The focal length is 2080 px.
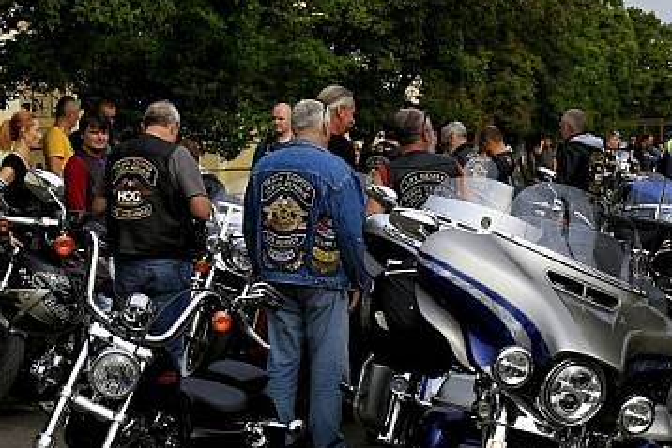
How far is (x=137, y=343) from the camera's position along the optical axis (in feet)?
21.1

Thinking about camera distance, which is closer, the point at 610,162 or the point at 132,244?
the point at 132,244

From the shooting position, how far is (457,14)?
35819mm

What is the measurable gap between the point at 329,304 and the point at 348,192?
1.78ft

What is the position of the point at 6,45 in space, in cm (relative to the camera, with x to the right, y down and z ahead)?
(-307, -166, 1964)

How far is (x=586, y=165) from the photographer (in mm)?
17926

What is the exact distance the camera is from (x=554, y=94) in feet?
162

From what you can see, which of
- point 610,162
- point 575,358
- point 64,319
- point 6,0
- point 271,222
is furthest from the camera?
point 610,162

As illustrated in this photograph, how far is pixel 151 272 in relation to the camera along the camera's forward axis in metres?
10.4

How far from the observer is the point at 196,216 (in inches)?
401

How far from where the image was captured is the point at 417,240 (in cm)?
683

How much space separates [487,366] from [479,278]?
270 millimetres

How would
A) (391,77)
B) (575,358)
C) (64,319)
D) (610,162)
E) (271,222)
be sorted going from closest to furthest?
(575,358) < (64,319) < (271,222) < (610,162) < (391,77)

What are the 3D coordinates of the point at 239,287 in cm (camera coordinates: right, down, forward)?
(-53, 35, 1142)

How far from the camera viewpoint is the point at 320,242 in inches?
382

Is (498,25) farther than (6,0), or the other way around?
(498,25)

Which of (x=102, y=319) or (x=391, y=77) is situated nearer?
(x=102, y=319)

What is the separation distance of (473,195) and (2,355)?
4949mm

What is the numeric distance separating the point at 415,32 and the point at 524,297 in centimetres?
2928

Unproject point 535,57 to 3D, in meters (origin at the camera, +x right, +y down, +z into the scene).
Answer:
(4.12, -3.44, 42.93)

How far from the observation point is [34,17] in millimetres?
18056

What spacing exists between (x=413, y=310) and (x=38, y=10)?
11.3m

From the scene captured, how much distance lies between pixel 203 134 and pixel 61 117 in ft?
23.8
